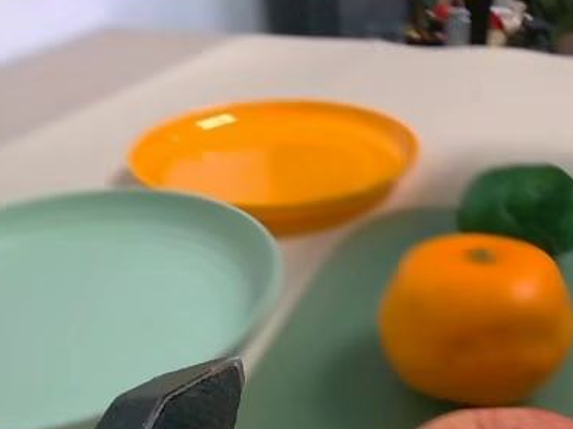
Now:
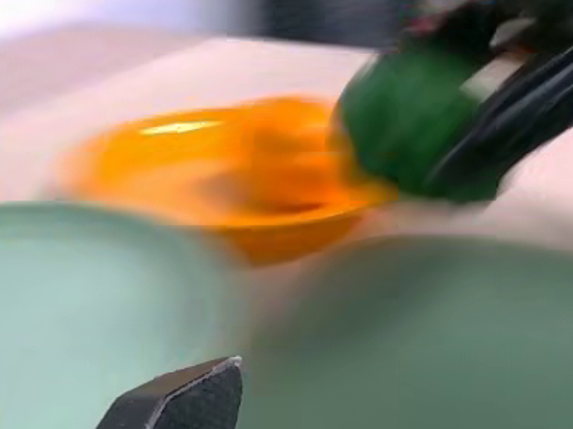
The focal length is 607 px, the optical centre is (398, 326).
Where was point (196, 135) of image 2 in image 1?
[237, 125]
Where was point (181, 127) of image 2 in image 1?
[224, 119]
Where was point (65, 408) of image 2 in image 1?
[154, 350]
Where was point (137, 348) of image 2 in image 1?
[206, 303]
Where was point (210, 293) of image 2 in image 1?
[266, 254]
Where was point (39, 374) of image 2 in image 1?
[128, 326]
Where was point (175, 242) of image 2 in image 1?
[232, 215]
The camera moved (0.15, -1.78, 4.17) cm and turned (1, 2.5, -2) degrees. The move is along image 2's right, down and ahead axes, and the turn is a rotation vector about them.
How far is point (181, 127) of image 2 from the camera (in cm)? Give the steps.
In image 1: (224, 119)
Lens distortion: small
Corrected for the turn = (224, 119) rotated by (-1, -2.5, 2) degrees = (203, 122)
Disparity in x = 203 - 181 = 22 px
Pixels from centre = 203 - 398 = -195 px
Depth = (focal length · move right - pixels from centre · move ahead) / disparity = (607 · 0.15 - (-195) · 4.17) / 22 = (91.05 - (-813.15)) / 22 = 904.2 / 22 = 41.1 cm
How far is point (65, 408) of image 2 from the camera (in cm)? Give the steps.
In image 1: (154, 350)
Lens distortion: small
Corrected for the turn = (154, 350) rotated by (-1, -2.5, 2) degrees = (122, 352)
Disparity in x = 122 - 65 = 57 px
Pixels from centre = 122 - 398 = -276 px
Depth = (focal length · move right - pixels from centre · move ahead) / disparity = (607 · 0.15 - (-276) · 4.17) / 57 = (91.05 - (-1150.92)) / 57 = 1241.97 / 57 = 21.8 cm
